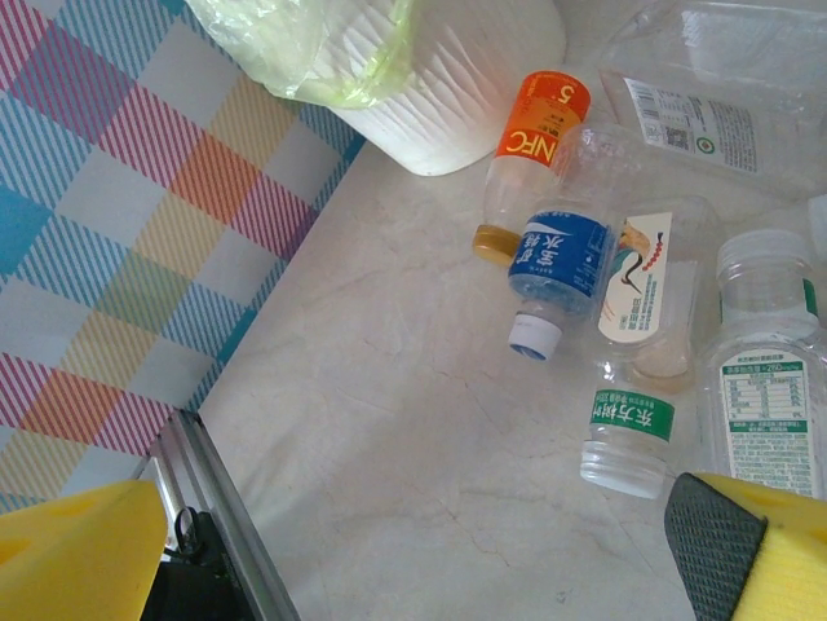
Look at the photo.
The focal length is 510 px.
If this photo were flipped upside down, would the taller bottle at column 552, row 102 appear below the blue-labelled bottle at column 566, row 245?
Yes.
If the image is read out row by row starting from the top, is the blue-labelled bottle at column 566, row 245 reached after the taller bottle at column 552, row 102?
Yes.
